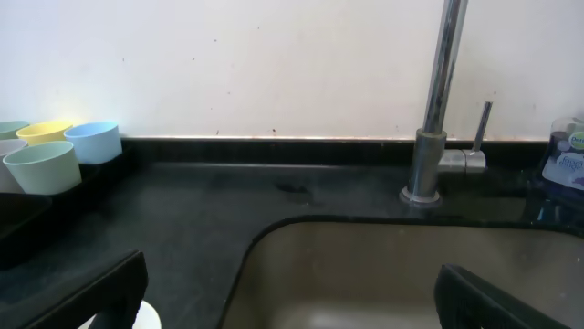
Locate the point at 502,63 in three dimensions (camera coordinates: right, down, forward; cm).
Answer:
(32.9, -16.4, 46.2)

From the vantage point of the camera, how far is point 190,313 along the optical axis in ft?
0.877

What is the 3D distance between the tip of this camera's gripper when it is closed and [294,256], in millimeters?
297

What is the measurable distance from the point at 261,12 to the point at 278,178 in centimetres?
26.0

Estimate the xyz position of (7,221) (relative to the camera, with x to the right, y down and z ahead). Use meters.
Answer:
(-0.395, 0.074, 0.410)

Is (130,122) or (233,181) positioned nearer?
(233,181)

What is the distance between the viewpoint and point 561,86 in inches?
18.50

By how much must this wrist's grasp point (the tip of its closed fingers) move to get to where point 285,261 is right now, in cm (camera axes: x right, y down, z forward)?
(-1.0, 9.0, 28.0)

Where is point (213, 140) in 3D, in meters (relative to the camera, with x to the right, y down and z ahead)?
(-0.141, -0.050, 0.531)

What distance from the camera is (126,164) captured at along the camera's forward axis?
52.0 cm

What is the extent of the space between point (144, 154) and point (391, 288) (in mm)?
470

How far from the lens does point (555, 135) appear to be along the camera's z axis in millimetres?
443

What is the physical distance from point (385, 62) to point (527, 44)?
21.2 centimetres

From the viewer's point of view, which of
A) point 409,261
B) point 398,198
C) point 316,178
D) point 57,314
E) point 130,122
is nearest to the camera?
point 57,314

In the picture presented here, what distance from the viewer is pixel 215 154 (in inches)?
21.16

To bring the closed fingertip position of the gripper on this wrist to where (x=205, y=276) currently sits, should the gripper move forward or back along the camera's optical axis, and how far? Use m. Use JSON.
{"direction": "forward", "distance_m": 0.205}

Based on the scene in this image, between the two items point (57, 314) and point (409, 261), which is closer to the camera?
point (57, 314)

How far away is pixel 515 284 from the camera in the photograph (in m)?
0.370

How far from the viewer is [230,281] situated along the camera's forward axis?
0.973 feet

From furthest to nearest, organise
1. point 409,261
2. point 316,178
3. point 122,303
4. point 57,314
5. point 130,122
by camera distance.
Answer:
1. point 130,122
2. point 316,178
3. point 409,261
4. point 122,303
5. point 57,314

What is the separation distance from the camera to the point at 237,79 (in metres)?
0.503

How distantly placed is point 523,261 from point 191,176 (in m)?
0.484

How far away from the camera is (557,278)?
36.3 centimetres

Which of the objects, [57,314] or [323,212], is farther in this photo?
[323,212]

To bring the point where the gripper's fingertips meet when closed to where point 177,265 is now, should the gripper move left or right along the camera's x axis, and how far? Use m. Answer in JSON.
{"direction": "left", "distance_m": 0.124}

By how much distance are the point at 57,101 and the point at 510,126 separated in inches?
31.80

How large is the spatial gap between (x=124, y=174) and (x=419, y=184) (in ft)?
1.569
